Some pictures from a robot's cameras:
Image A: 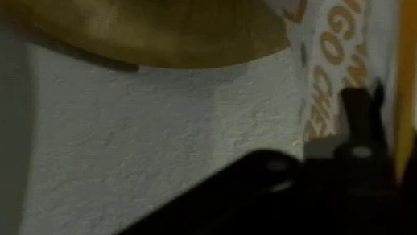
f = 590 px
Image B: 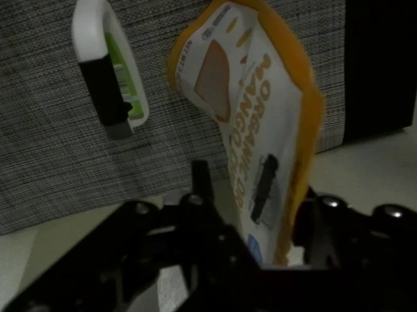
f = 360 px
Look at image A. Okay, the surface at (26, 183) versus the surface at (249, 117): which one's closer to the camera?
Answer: The surface at (26, 183) is in front.
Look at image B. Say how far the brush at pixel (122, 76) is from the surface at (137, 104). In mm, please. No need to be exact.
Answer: Approximately 31 millimeters.
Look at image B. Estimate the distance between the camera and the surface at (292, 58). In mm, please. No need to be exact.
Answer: I'd estimate 140 millimeters.
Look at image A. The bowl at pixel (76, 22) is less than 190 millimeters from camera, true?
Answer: No
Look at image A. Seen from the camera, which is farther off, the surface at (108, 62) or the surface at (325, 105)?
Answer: Looks like the surface at (108, 62).
